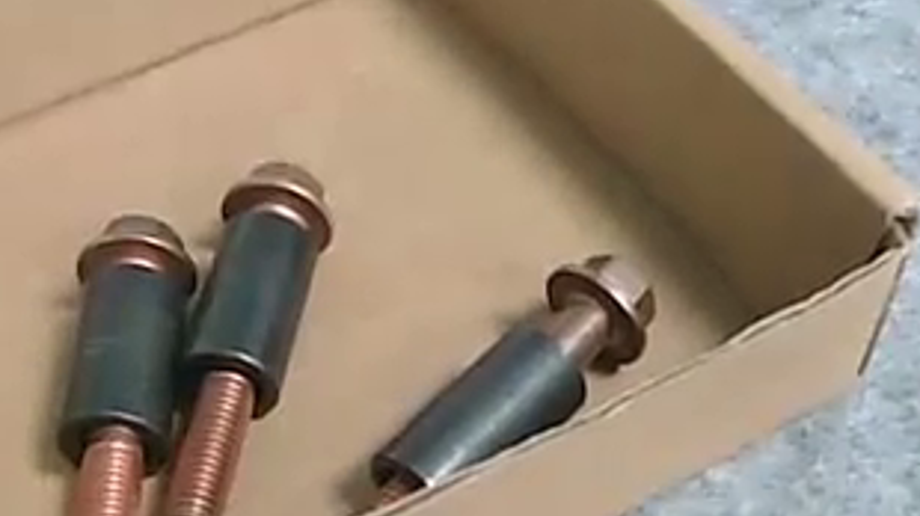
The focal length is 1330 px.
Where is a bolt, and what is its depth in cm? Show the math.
Position in the image: (280, 229)
Endpoints: (191, 340), (286, 364)
Size in pixels = √((286 − 191)² + (364 − 340)²) = 98 px
Real size ≈ 1.6 cm
Distance = focal length × real size / size in pixels = 1330 × 1.6 / 98 = 21.7 cm
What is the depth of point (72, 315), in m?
0.243
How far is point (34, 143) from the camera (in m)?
0.271
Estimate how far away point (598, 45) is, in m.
0.252
